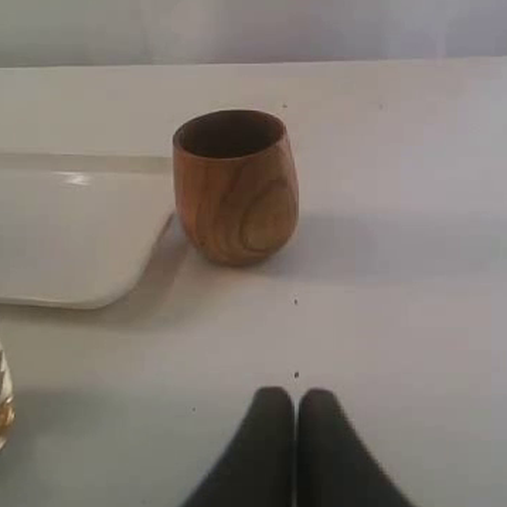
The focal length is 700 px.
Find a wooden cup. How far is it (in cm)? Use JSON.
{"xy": [237, 186], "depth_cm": 38.9}
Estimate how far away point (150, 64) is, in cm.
78.5
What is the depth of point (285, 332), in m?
0.379
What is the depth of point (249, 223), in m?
0.402
